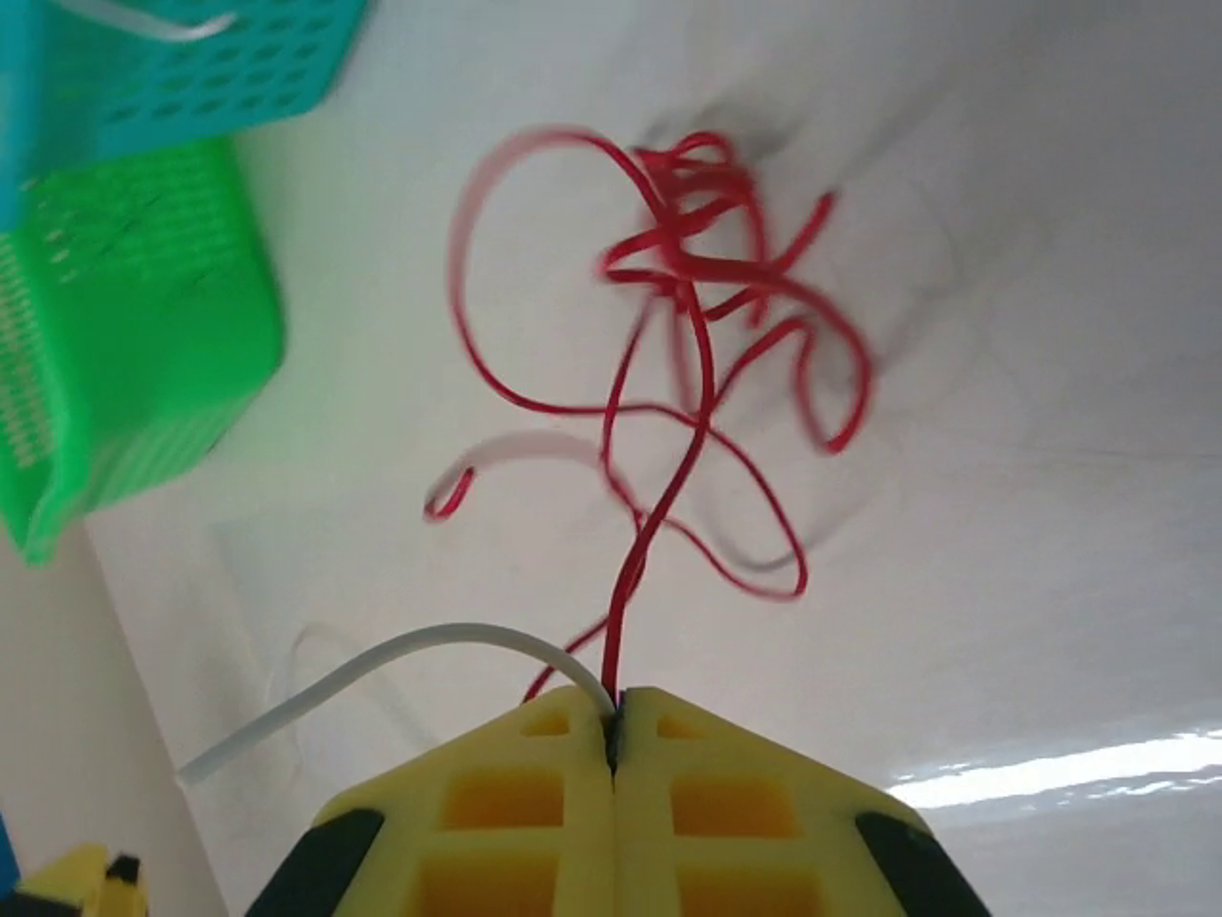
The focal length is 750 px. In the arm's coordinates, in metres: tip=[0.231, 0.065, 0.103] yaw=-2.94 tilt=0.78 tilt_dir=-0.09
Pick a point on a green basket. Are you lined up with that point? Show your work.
Green basket: pixel (142, 329)
Where the gripper would land if lowered straight down: (907, 543)
Error right in the image ≈ -0.267 m
Error up in the image ≈ 0.031 m
Image right, in the arm's axes = (cos(yaw), sin(yaw)) = (cos(-2.94), sin(-2.94)) = (-0.980, -0.200)
Image up, in the arm's axes = (-sin(yaw), cos(yaw)) = (0.200, -0.980)
Move = error right × image right + error up × image up = -0.267 × (-0.980, -0.200) + 0.031 × (0.200, -0.980) = (0.268, 0.023) m
Target = tip + move = (0.231, 0.065) + (0.268, 0.023) = (0.499, 0.088) m
Distance to move = √(0.268² + 0.023²) = 0.269 m
Lined up (within 0.02 m)? 0.269 ≥ 0.02, so no
